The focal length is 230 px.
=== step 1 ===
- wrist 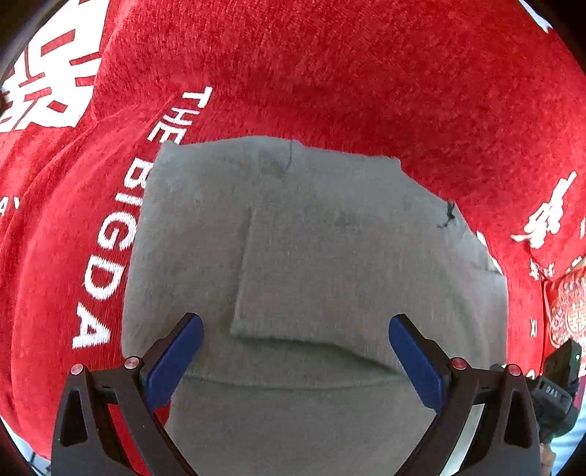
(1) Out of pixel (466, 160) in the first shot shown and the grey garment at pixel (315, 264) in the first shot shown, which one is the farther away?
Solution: Pixel (466, 160) in the first shot shown.
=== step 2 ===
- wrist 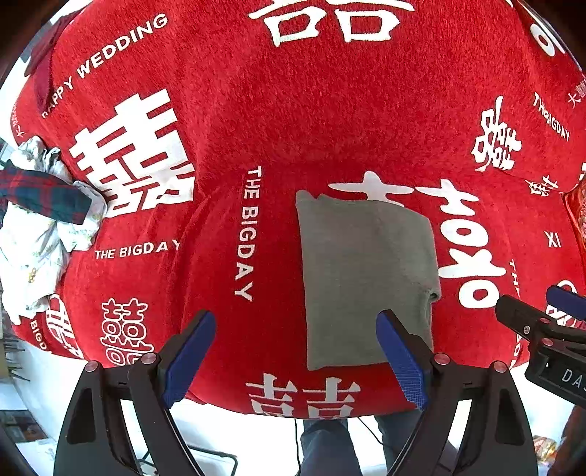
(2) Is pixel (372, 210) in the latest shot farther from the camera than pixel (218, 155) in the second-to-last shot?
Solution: Yes.
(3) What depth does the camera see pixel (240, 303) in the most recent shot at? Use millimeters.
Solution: Approximately 407 mm.
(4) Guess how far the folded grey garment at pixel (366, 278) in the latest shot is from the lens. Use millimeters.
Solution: Approximately 346 mm.
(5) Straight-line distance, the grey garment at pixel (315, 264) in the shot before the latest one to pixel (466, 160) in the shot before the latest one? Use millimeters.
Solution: Approximately 220 mm.
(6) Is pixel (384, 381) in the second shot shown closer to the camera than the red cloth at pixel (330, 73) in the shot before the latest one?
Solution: No.
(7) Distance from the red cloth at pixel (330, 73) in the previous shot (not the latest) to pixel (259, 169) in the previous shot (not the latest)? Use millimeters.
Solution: Approximately 105 mm.
